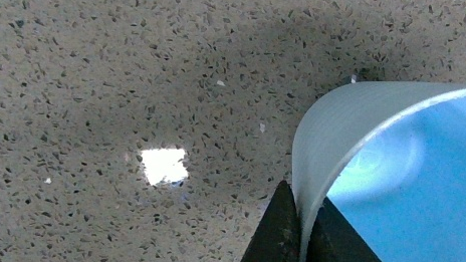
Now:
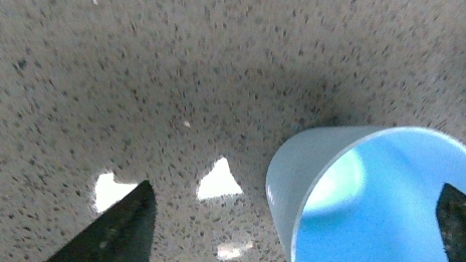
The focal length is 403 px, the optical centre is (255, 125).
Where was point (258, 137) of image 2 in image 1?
[309, 94]
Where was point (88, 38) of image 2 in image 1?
out of view
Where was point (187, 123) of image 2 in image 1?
[221, 83]
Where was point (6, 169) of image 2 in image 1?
[15, 147]
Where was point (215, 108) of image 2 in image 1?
[254, 62]
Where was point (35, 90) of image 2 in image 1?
[39, 53]
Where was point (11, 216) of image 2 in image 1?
[27, 201]
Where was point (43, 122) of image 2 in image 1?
[51, 91]
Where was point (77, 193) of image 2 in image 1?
[98, 172]
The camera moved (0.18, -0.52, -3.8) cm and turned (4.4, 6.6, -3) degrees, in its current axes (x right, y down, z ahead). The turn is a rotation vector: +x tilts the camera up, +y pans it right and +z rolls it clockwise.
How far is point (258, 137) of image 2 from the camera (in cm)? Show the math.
Same point in image 1: (309, 94)
Lens distortion: small
Without the rotation = (309, 94) rotated by (-4.4, -6.6, 3) degrees = (263, 127)
Disparity in y = 127 - 137 = -10 px
Pixels from centre = 127 - 125 = 2 px
Depth = (focal length × move down - pixels from centre × move ahead) / disparity = (403 × (-0.52) - 2 × (-3.8)) / (-10) = (-209.56 - (-7.6)) / (-10) = -201.96 / (-10) = 20.2 cm
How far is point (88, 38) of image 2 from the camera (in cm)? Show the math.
Same point in image 1: out of view, so can't triangulate
Depth by eye ≈ 18.4 cm
